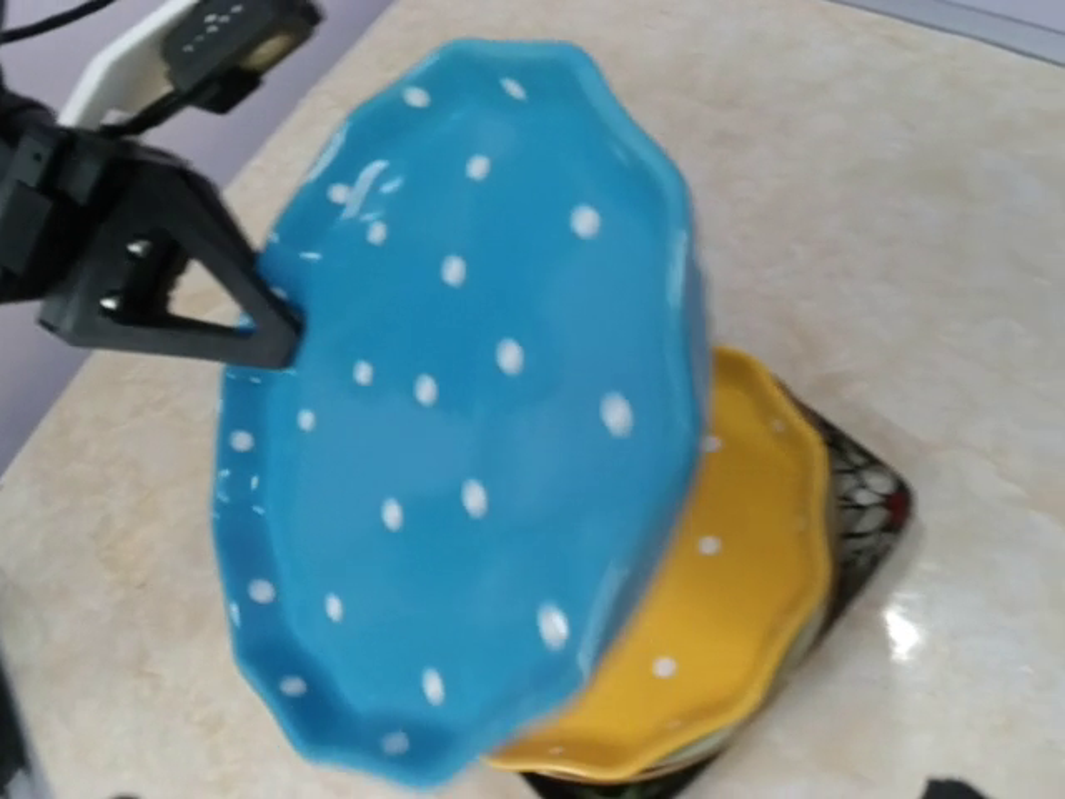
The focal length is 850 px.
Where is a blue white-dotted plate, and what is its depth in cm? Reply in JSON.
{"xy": [450, 495], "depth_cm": 22.3}
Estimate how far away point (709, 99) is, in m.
0.482
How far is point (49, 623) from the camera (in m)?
0.565
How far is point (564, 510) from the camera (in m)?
0.192
